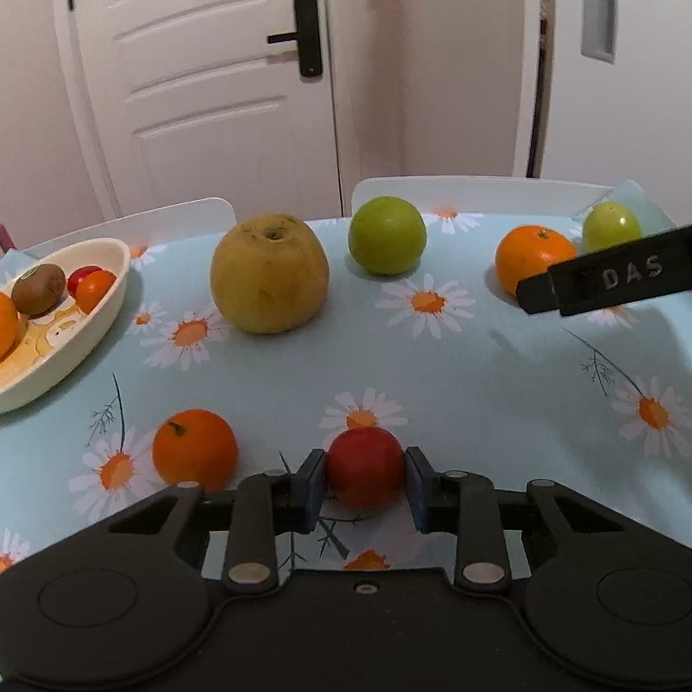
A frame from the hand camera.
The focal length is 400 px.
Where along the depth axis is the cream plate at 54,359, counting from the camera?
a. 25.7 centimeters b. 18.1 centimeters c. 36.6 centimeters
b.
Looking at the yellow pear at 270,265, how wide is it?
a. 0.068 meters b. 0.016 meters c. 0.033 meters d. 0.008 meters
a.
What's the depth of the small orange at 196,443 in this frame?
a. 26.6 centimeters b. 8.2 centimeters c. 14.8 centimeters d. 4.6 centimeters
c.
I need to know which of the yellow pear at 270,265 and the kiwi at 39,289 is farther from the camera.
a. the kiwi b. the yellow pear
a.
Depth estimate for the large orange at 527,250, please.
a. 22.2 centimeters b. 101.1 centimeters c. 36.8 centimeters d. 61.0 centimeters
a.
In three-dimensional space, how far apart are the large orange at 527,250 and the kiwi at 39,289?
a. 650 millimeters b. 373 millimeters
b.
